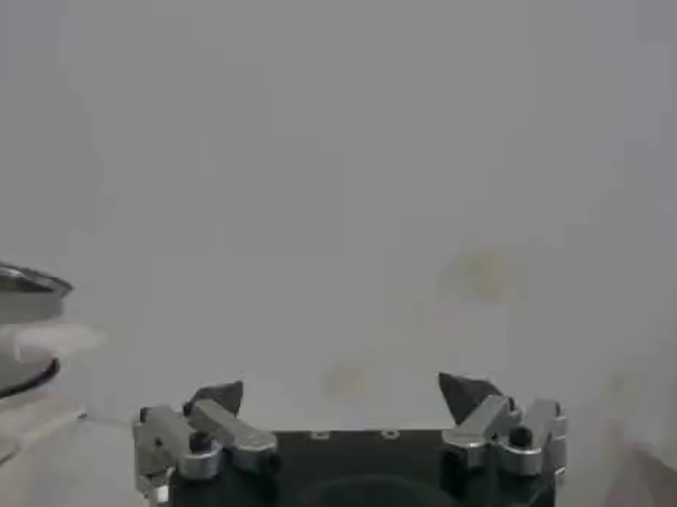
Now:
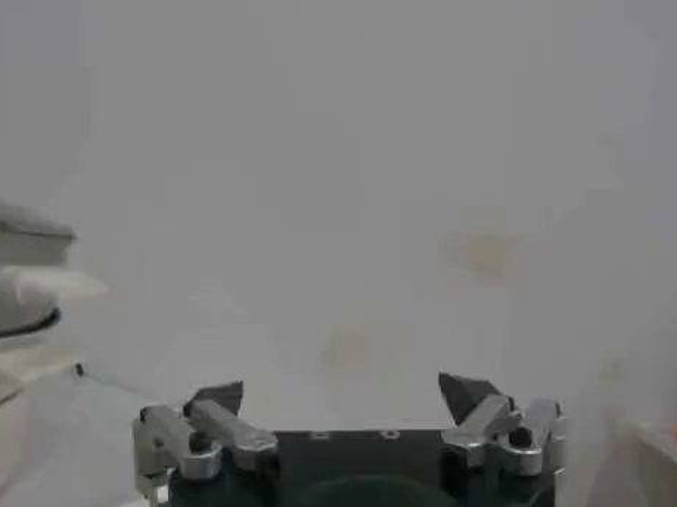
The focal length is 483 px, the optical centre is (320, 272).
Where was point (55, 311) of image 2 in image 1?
[54, 363]
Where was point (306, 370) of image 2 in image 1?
[308, 401]
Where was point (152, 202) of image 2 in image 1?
[147, 240]
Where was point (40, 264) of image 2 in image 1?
[37, 320]
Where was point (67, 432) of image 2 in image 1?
[70, 480]
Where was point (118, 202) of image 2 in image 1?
[113, 241]
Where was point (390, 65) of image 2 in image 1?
[376, 94]
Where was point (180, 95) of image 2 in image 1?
[170, 132]
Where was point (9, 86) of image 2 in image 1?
[0, 131]
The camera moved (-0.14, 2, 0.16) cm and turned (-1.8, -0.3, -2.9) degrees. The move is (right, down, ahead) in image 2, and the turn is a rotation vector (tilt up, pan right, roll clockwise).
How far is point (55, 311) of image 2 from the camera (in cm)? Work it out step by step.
Match in image 1: (54, 363)
Lens distortion: small
With the camera's turn undone = (54, 363) rotated by (1.8, 0.3, 2.9) degrees = (55, 334)
Disparity in y = 334 − 311 = 23 px
Pixels from centre = 334 − 272 = 62 px
Depth = (focal length × move down − pixels from centre × move ahead) / disparity = (483 × 2 − 62 × 0.16) / 23 = (966 − 9.92) / 23 = 956.08 / 23 = 41.6 cm
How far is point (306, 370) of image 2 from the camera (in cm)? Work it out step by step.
Match in image 1: (308, 401)
Lens distortion: small
With the camera's turn undone = (308, 401) rotated by (1.8, 0.3, 2.9) degrees = (305, 384)
Disparity in y = 384 − 370 = 14 px
Pixels from centre = 384 − 272 = 112 px
Depth = (focal length × move down − pixels from centre × move ahead) / disparity = (483 × 2 − 112 × 0.16) / 14 = (966 − 17.92) / 14 = 948.08 / 14 = 67.7 cm
